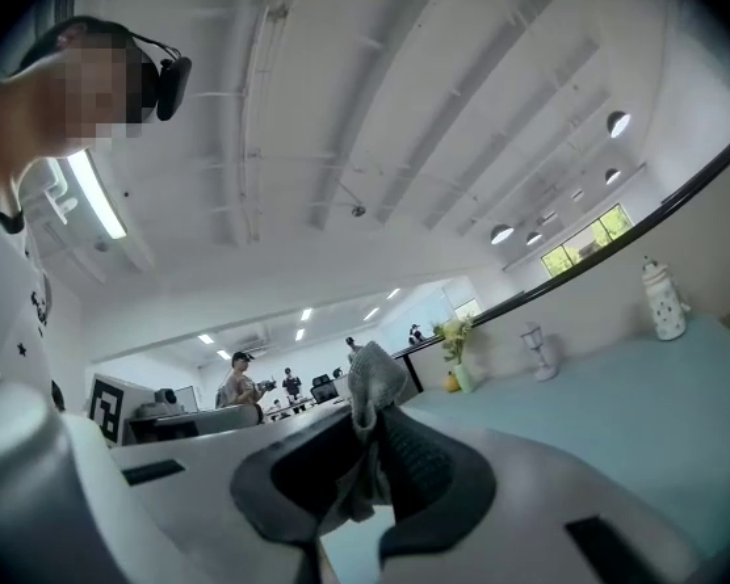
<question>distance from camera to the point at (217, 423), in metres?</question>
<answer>0.136 m</answer>
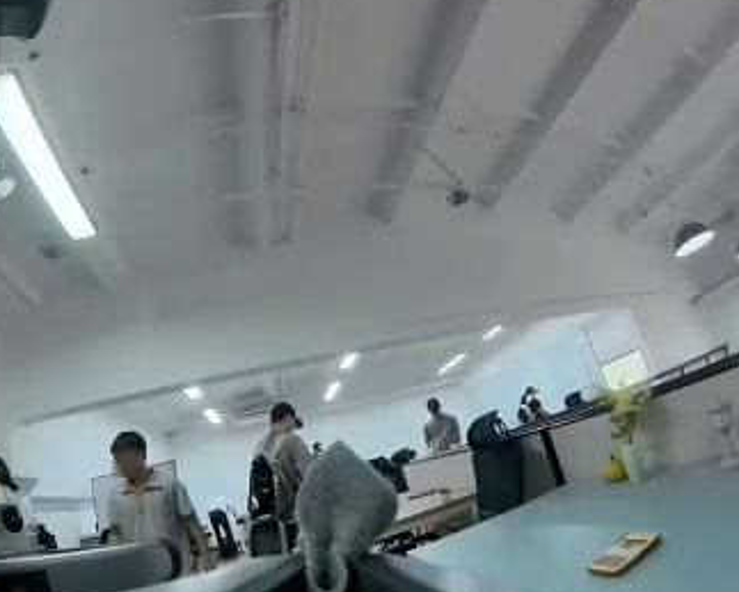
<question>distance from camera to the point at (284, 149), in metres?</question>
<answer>2.474 m</answer>
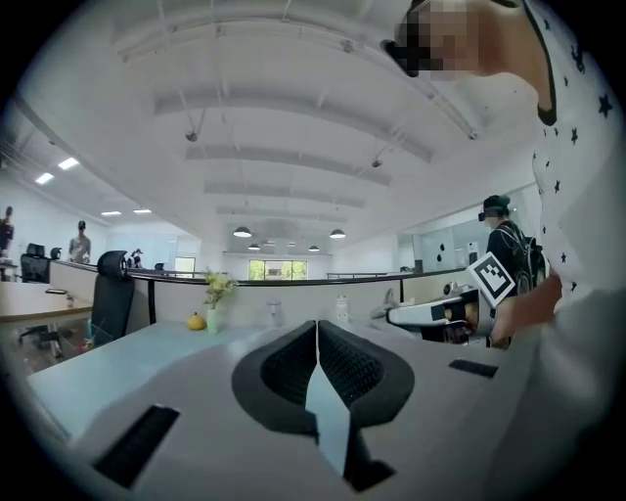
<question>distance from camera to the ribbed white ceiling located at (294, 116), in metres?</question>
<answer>2.075 m</answer>
